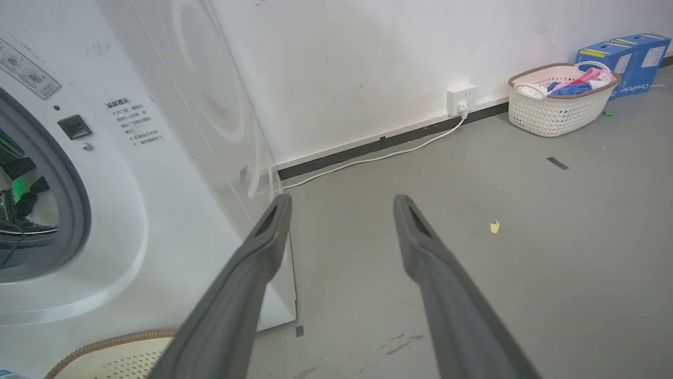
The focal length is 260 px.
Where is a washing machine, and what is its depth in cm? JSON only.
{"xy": [129, 125], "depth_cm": 24.0}
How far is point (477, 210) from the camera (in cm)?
65.7
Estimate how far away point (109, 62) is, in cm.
21.0
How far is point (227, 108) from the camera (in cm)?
47.4
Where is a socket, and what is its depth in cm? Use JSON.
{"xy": [461, 92], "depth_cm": 86.9}
